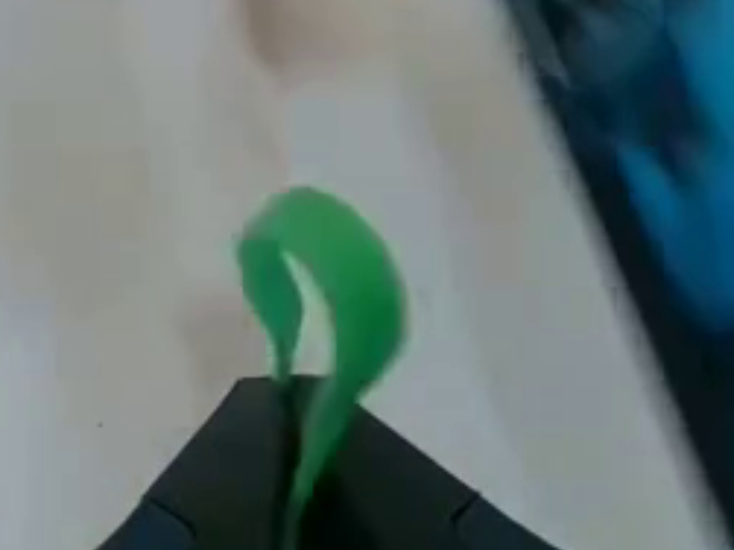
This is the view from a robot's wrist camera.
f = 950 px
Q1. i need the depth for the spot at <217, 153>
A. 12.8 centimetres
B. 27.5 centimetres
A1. B

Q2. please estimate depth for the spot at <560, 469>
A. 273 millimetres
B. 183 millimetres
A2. A

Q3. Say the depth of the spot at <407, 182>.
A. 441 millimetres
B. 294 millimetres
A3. B

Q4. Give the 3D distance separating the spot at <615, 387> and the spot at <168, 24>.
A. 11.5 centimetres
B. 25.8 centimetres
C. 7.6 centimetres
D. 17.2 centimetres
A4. D

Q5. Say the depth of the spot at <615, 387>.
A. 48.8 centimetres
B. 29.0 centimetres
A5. B

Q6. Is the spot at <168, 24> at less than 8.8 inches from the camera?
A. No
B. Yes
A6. A

